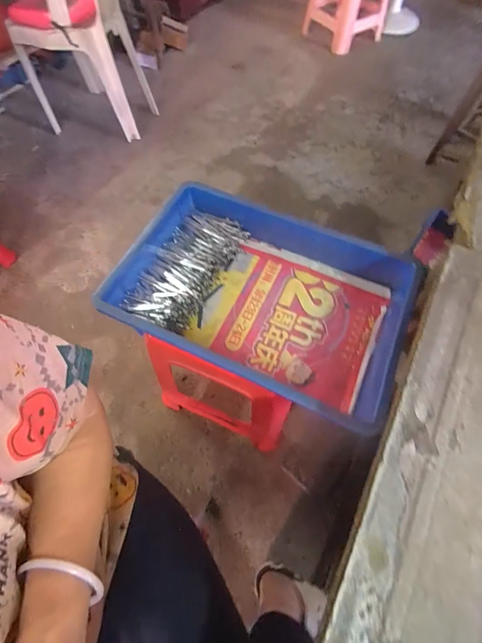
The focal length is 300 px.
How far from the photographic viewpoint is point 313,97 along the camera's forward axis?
68.56 inches

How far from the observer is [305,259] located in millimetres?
565

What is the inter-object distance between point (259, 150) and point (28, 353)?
151.2cm

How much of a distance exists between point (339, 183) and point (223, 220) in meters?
0.980

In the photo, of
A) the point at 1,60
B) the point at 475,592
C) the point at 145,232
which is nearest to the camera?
the point at 475,592

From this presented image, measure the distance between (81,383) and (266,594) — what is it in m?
0.687

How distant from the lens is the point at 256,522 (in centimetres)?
79.7

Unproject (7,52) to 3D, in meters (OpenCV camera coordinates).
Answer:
(-1.071, -1.234, 1.397)

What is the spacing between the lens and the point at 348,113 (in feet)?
5.277

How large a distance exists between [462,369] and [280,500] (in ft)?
2.204

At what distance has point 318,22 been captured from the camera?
79.09 inches

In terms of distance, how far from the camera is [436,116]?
1487 mm

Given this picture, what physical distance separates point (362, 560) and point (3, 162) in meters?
2.025

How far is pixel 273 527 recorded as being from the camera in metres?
0.788

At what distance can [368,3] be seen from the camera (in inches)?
75.01

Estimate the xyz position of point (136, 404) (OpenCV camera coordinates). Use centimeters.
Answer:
(-32.3, 25.7, 93.8)

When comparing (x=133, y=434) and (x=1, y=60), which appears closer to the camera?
(x=133, y=434)

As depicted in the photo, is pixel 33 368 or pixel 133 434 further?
pixel 133 434

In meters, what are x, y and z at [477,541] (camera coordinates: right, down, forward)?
(0.191, 0.178, 0.246)

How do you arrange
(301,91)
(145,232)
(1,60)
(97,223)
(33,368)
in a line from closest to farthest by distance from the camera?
(33,368) < (145,232) < (97,223) < (1,60) < (301,91)

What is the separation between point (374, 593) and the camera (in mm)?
229

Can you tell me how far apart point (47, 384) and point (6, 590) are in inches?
5.14

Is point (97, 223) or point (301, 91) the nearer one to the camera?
point (97, 223)
